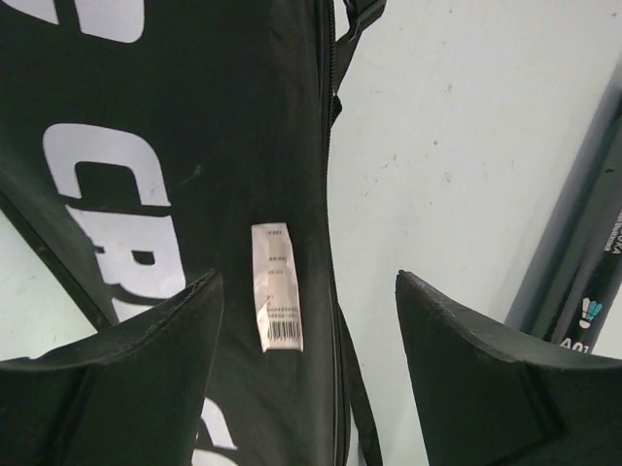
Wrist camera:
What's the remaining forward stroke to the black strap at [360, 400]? Around 26 millimetres
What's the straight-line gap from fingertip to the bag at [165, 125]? Around 132 millimetres
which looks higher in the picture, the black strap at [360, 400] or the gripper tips The gripper tips
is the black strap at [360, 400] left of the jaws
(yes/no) No
